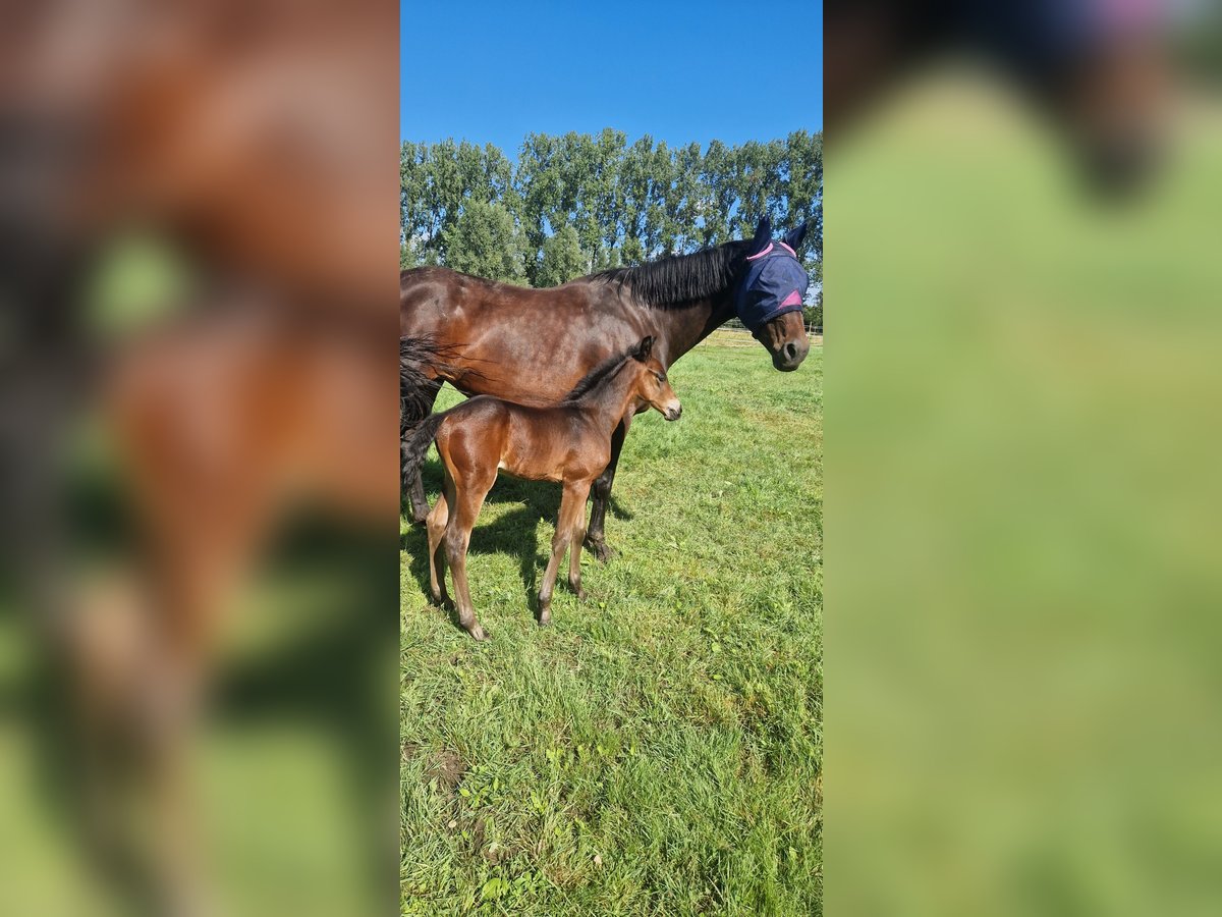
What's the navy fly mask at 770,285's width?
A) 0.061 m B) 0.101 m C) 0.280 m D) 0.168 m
C)
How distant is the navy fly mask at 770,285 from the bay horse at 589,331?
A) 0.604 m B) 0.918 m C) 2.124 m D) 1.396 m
B)
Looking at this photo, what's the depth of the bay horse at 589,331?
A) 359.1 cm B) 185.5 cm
A)
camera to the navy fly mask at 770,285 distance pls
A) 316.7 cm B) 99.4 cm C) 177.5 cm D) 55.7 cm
A)
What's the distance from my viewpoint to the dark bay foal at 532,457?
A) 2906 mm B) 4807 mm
A)
